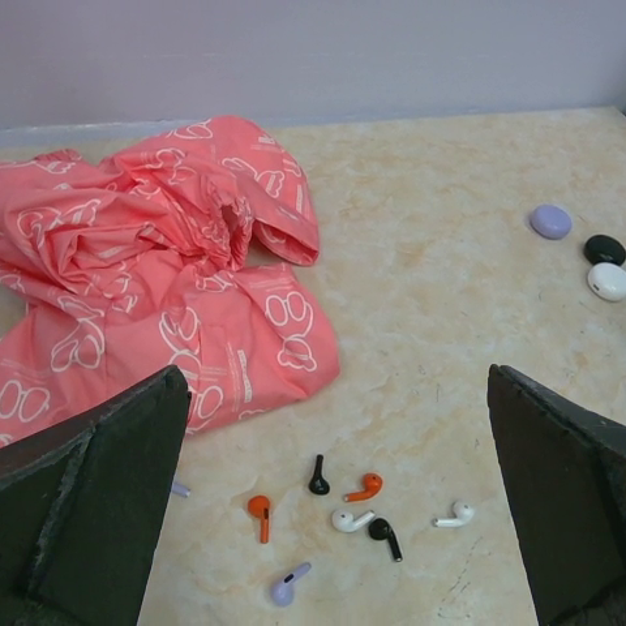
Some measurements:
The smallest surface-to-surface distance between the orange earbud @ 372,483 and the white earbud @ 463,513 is 4.7 cm.
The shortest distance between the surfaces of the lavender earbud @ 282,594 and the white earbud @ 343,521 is 3.2 cm.
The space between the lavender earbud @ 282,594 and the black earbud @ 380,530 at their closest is 4.8 cm.
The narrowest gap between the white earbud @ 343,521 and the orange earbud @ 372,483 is 0.9 cm.
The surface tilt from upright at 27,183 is 81 deg.
